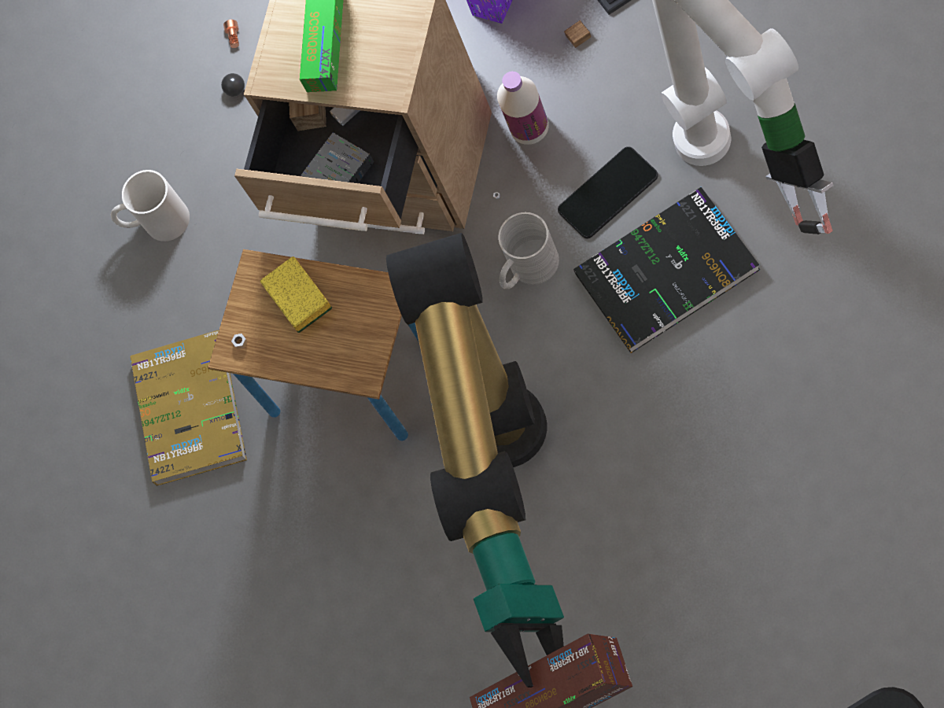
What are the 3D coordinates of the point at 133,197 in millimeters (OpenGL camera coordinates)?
(-561, 259, -3476)

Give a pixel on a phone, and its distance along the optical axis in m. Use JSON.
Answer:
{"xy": [607, 192], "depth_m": 3.383}

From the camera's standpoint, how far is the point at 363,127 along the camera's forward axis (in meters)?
3.194

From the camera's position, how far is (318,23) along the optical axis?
10.062 feet

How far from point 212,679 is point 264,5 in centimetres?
118.1

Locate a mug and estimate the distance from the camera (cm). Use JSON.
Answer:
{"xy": [153, 206], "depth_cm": 354.4}

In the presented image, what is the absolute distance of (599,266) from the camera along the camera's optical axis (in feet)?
10.916

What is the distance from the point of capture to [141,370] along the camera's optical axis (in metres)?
3.418

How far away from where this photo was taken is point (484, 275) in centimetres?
338.4

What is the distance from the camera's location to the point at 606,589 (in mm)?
3165

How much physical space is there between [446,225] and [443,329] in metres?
0.561

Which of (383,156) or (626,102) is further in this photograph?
(626,102)

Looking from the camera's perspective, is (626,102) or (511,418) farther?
(626,102)

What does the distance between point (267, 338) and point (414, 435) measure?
1.029 feet

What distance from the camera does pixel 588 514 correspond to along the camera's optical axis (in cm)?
321.1

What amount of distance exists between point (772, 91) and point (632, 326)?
1.697 ft

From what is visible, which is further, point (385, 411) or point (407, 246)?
point (407, 246)

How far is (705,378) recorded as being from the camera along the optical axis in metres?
3.250

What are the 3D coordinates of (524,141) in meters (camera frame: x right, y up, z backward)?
(0.086, 0.348, -3.443)
